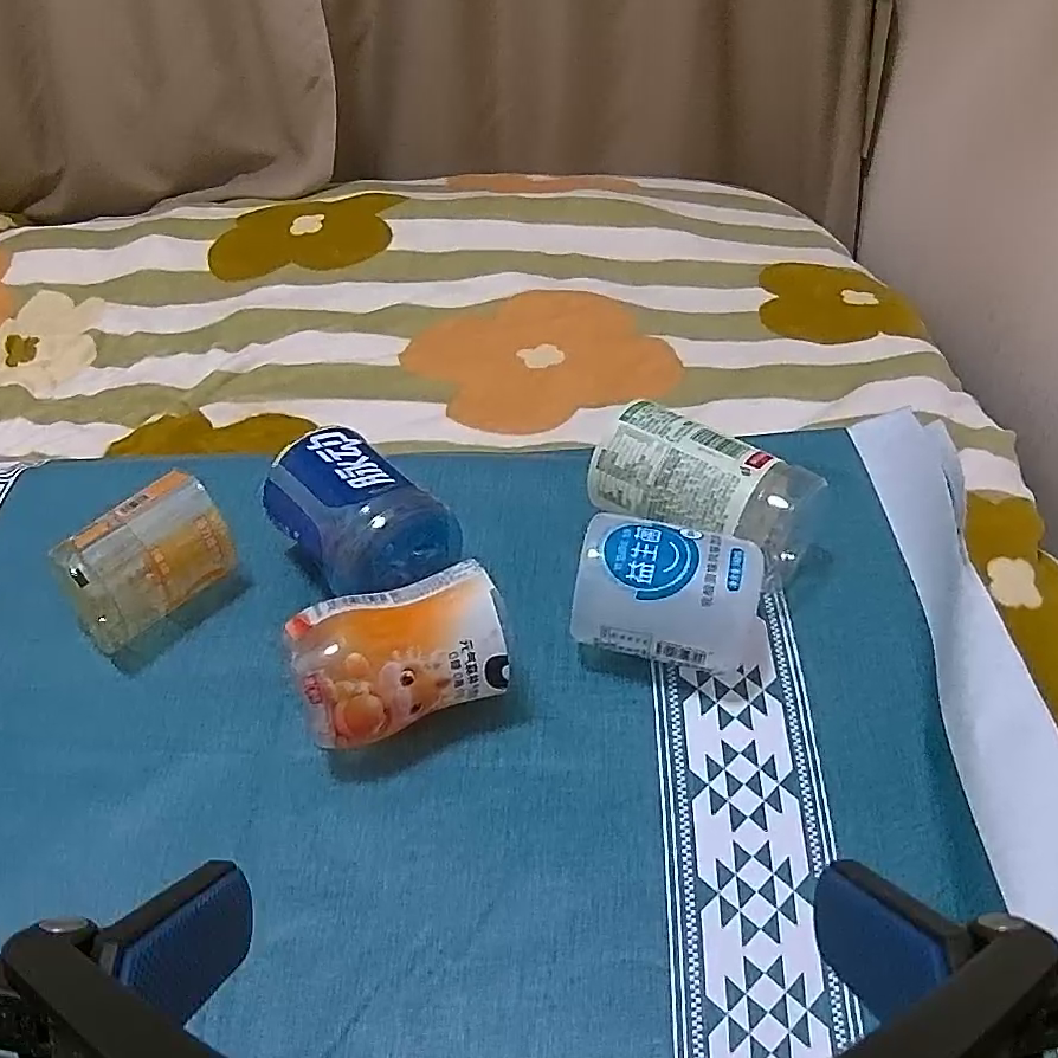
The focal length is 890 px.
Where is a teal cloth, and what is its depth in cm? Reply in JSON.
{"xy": [456, 886], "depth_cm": 33.0}
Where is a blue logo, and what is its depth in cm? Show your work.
Pixel: (653, 561)
Edge pixels: (604, 562), (701, 562)
Size in pixels = 701 - 604 = 97 px
Real size ≈ 4.0 cm
Depth = focal length * real size / size in pixels = 890 * 4.0 / 97 = 36.7 cm
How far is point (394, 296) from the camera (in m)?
0.980
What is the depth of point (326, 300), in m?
0.980
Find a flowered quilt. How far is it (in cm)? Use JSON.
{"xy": [469, 310], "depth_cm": 95.8}
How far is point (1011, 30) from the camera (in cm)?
76.9
